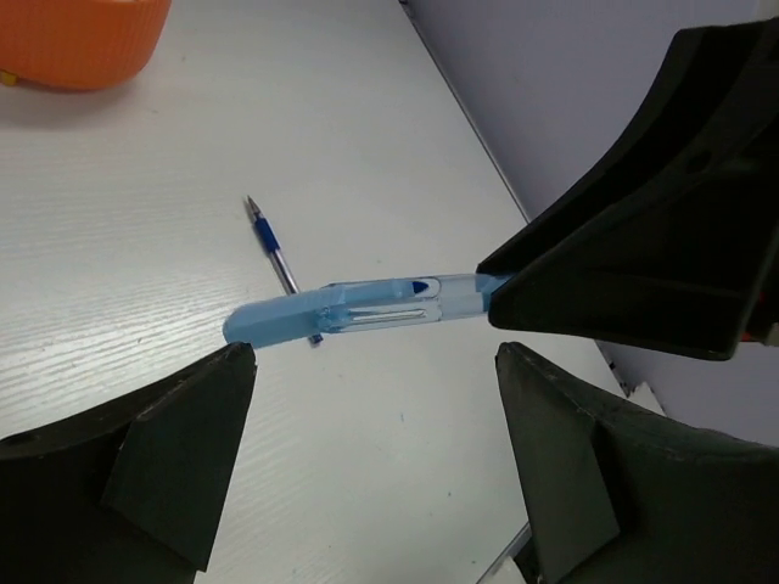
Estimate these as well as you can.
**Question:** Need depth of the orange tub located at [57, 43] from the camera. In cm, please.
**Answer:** 28.7 centimetres

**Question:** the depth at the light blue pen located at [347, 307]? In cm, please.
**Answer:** 17.1 centimetres

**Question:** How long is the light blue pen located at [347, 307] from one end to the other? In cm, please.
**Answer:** 10.0 centimetres

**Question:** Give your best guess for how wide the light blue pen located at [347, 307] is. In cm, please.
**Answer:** 1.8 centimetres

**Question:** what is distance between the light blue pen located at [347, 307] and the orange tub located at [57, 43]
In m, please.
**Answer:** 0.271 metres

